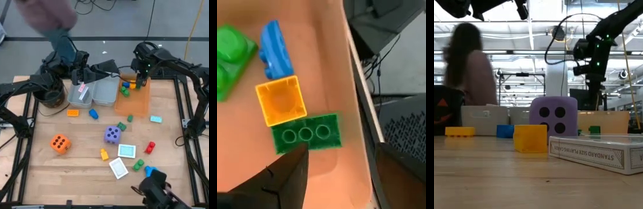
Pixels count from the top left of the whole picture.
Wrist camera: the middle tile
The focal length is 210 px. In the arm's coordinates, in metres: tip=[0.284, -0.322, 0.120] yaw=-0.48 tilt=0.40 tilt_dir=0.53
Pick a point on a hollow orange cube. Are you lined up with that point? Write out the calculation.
Hollow orange cube: pixel (281, 100)
Where the gripper would land: (313, 132)
Error right in the picture: about -0.030 m
Error up in the picture: about 0.029 m
Picture right, in the arm's axes = (cos(yaw), sin(yaw)) = (cos(-0.48), sin(-0.48)) = (0.887, -0.462)
Picture up, in the arm's axes = (-sin(yaw), cos(yaw)) = (0.462, 0.887)
Move = error right * picture right + error up * picture up = -0.030 * (0.887, -0.462) + 0.029 * (0.462, 0.887) = (-0.013, 0.040) m
New position = tip + move = (0.284, -0.322) + (-0.013, 0.040) = (0.271, -0.282) m
Distance to move = sqrt((-0.013)^2 + 0.040^2) = 0.042 m
Lined up (within 0.02 m)? 0.042 >= 0.02, so no
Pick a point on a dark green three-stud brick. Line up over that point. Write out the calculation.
Dark green three-stud brick: pixel (306, 133)
Where the gripper would land: (313, 132)
Error right in the picture: about -0.005 m
Error up in the picture: about -0.001 m
Picture right, in the arm's axes = (cos(yaw), sin(yaw)) = (cos(-0.48), sin(-0.48)) = (0.887, -0.462)
Picture up, in the arm's axes = (-sin(yaw), cos(yaw)) = (0.462, 0.887)
Move = error right * picture right + error up * picture up = -0.005 * (0.887, -0.462) + (-0.001) * (0.462, 0.887) = (-0.005, 0.001) m
New position = tip + move = (0.284, -0.322) + (-0.005, 0.001) = (0.279, -0.321) m
Distance to move = sqrt((-0.005)^2 + 0.001^2) = 0.005 m
Lined up before moving (within 0.02 m)? 0.005 < 0.02, so yes
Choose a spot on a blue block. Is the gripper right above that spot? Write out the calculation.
Blue block: pixel (276, 49)
Where the gripper would land: (313, 132)
Error right in the picture: about -0.034 m
Error up in the picture: about 0.071 m
Picture right, in the arm's axes = (cos(yaw), sin(yaw)) = (cos(-0.48), sin(-0.48)) = (0.887, -0.462)
Picture up, in the arm's axes = (-sin(yaw), cos(yaw)) = (0.462, 0.887)
Move = error right * picture right + error up * picture up = -0.034 * (0.887, -0.462) + 0.071 * (0.462, 0.887) = (0.003, 0.079) m
New position = tip + move = (0.284, -0.322) + (0.003, 0.079) = (0.287, -0.243) m
Distance to move = sqrt(0.003^2 + 0.079^2) = 0.079 m
Lined up (within 0.02 m)? 0.079 >= 0.02, so no
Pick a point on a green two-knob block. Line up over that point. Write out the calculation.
Green two-knob block: pixel (218, 62)
Where the gripper would land: (313, 132)
Error right in the picture: about -0.080 m
Error up in the picture: about 0.061 m
Picture right, in the arm's axes = (cos(yaw), sin(yaw)) = (cos(-0.48), sin(-0.48)) = (0.887, -0.462)
Picture up, in the arm's axes = (-sin(yaw), cos(yaw)) = (0.462, 0.887)
Move = error right * picture right + error up * picture up = -0.080 * (0.887, -0.462) + 0.061 * (0.462, 0.887) = (-0.043, 0.091) m
New position = tip + move = (0.284, -0.322) + (-0.043, 0.091) = (0.241, -0.231) m
Distance to move = sqrt((-0.043)^2 + 0.091^2) = 0.101 m
Lined up before moving (within 0.02 m)? 0.101 >= 0.02, so no
